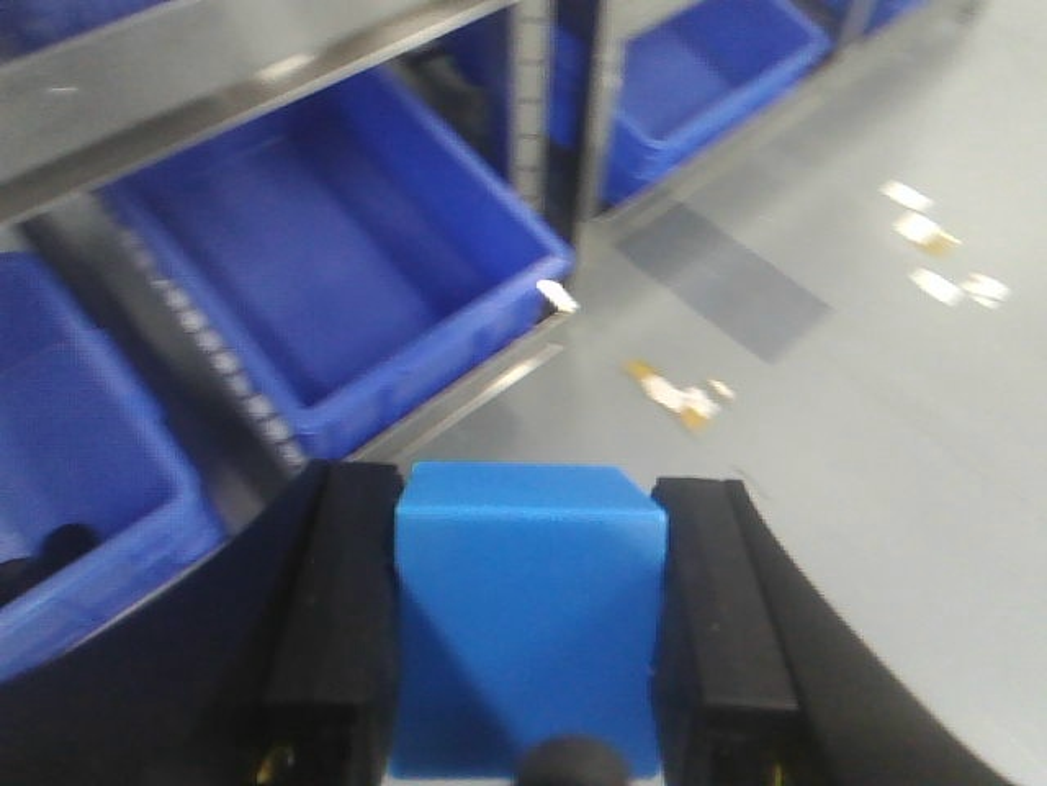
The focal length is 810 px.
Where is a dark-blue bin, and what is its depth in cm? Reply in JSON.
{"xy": [362, 261], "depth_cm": 109.9}
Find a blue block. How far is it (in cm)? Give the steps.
Pixel: (529, 565)
Edges: (528, 747), (532, 466)
Size in pixels = √((532 − 528)² + (747 − 466)²) = 281 px
Real size ≈ 4.0 cm
Depth = focal length × real size ÷ size in pixels = 810 × 4.0 ÷ 281 = 11.5 cm
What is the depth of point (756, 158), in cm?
155.9
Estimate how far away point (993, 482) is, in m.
1.16
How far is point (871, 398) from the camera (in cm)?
124.0
